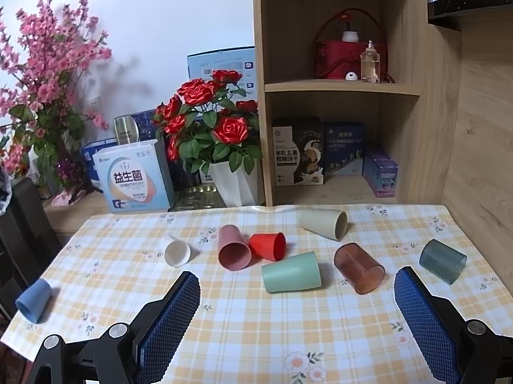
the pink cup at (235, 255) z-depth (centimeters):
58
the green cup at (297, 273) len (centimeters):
10
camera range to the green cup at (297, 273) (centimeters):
47
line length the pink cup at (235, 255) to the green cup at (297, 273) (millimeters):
173
